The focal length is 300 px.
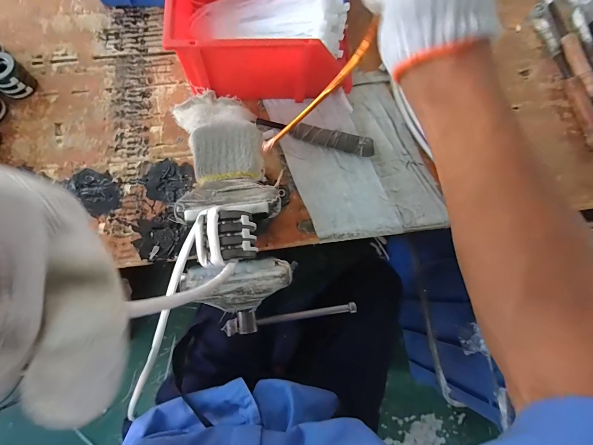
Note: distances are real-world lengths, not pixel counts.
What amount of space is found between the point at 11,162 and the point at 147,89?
0.22 m

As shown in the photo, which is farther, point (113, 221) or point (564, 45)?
point (564, 45)

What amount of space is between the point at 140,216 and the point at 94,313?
0.38 meters

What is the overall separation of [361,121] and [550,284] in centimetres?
36.7

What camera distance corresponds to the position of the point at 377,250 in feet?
4.28

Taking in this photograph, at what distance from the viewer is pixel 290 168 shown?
1.485 ft

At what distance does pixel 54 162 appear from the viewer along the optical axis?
16.89 inches

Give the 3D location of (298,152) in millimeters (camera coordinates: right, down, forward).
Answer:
(1, -107, 458)

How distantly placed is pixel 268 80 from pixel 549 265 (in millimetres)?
398

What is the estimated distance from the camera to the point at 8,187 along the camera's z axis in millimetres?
69

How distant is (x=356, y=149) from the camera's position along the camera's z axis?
0.45 meters

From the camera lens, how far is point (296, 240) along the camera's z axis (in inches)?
16.96

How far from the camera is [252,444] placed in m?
0.35

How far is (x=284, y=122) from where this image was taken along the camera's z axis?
0.47 meters

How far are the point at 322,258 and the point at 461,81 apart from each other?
113.2cm

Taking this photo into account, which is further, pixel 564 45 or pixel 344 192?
pixel 564 45

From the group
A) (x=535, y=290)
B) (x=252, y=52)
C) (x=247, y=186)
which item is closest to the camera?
(x=535, y=290)

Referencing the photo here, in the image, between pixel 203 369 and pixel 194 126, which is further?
pixel 203 369

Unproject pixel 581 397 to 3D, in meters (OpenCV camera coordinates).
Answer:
(0.171, 0.105, 0.184)

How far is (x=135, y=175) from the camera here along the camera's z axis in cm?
43.3

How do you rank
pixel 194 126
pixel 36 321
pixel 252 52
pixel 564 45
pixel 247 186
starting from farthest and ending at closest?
pixel 564 45 > pixel 252 52 > pixel 194 126 > pixel 247 186 > pixel 36 321

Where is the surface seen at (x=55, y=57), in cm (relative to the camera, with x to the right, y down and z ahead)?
(-39.3, -26.8, 47.2)

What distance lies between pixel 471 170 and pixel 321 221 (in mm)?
263
